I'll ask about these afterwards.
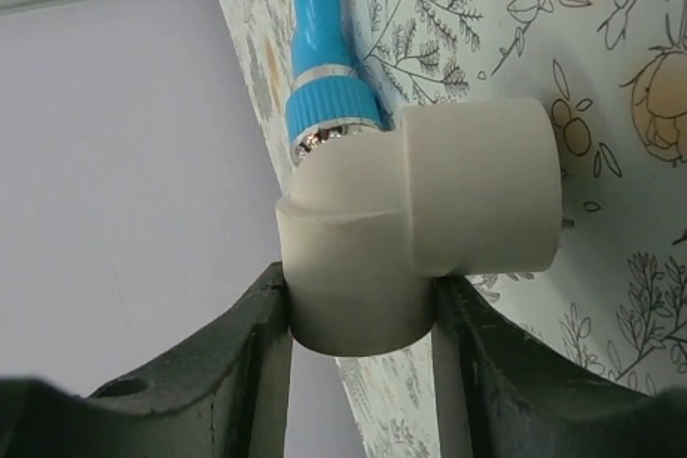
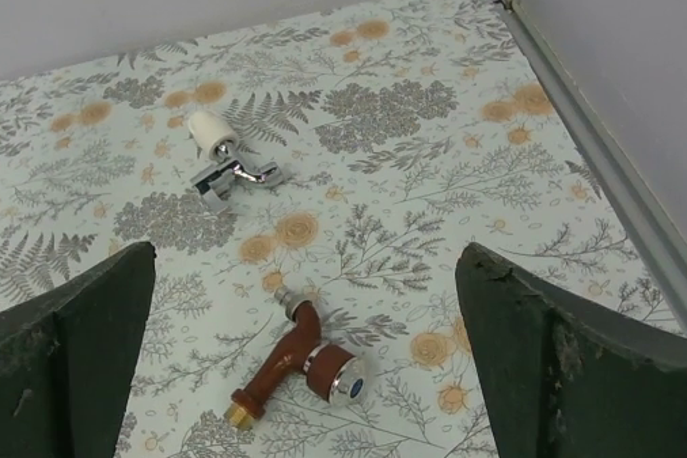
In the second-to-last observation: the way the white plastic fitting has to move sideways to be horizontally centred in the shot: left.
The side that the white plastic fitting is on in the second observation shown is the left.
